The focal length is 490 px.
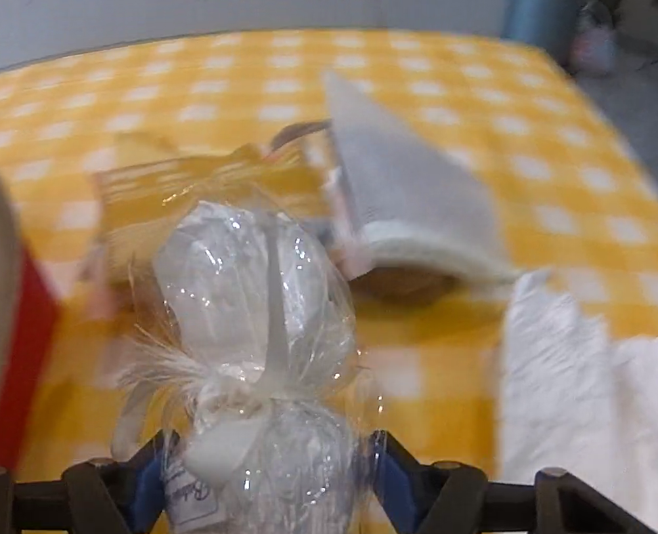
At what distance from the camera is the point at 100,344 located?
0.22 meters

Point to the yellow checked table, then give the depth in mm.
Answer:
[481, 79], 421 mm

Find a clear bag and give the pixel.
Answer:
(408, 197)

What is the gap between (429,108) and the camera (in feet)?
1.22

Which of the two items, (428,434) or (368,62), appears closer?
(428,434)

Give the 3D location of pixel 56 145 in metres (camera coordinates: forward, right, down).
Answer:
(0.339, -0.211, -0.102)

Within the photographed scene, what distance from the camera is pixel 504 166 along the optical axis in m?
0.33

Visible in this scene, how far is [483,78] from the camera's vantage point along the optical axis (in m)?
0.42

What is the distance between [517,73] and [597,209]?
0.20 metres

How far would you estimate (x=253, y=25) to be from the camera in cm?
149.7

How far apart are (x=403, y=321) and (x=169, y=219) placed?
11.7 cm

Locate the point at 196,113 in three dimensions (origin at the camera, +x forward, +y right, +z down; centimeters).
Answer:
(36.1, -10.0, -12.2)

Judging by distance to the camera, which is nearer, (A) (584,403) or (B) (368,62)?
(A) (584,403)

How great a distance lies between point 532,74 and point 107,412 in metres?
0.48

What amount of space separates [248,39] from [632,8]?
2.04 meters

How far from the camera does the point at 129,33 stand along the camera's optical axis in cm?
146.8

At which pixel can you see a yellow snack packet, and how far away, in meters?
[178, 191], 0.213 meters

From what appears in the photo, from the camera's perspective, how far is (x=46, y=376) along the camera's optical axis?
209 millimetres

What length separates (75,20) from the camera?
1399 millimetres

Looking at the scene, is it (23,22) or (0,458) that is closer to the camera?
(0,458)
